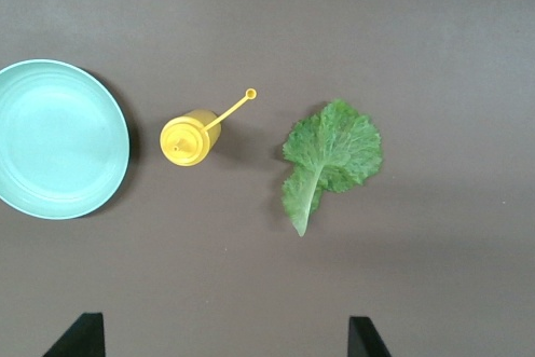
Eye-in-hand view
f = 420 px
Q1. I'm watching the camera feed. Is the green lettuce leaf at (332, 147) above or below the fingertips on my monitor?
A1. Above.

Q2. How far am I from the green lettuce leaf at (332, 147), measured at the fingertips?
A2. Approximately 383 mm.

